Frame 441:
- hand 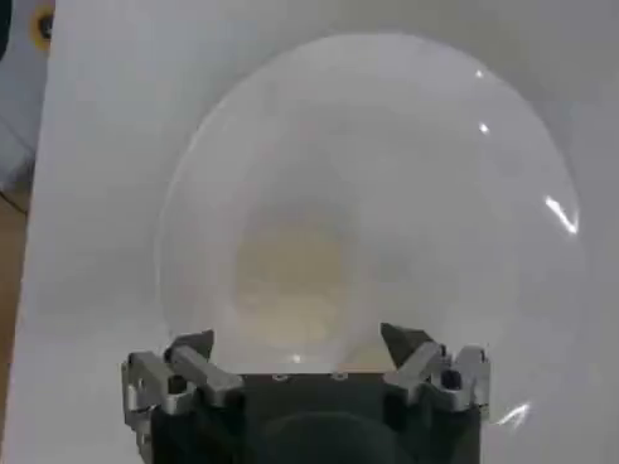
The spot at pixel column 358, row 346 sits 29.8 cm from the camera.
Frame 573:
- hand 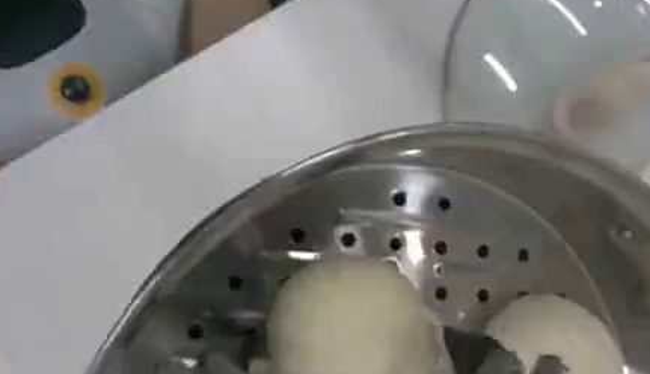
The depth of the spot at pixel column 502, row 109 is 42.9 cm.
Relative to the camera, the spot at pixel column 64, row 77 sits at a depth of 79.6 cm.
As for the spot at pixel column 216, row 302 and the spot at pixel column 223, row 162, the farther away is the spot at pixel column 223, row 162.
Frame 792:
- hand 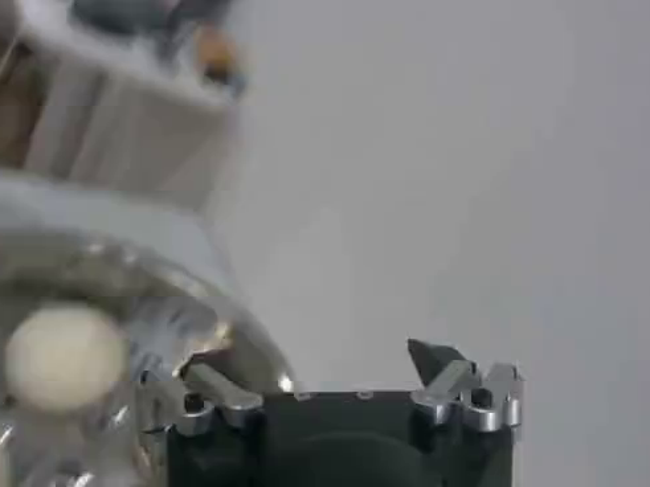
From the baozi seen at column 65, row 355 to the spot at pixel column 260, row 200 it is 49.9 cm.
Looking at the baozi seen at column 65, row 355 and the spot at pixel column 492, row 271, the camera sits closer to the baozi seen at column 65, row 355.
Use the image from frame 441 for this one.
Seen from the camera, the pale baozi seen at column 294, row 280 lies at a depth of 28.7 cm.
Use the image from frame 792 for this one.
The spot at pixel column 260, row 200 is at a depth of 72.8 cm.
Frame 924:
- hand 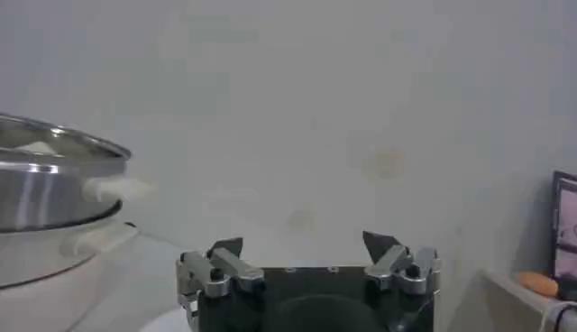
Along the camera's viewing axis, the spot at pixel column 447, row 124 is 62.9 cm out.
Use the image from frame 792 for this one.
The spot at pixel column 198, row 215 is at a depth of 86.1 cm.
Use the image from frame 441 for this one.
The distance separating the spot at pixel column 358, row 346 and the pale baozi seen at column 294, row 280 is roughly 6.8 cm.
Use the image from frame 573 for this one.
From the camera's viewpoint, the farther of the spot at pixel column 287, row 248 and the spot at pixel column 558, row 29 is the spot at pixel column 558, row 29.
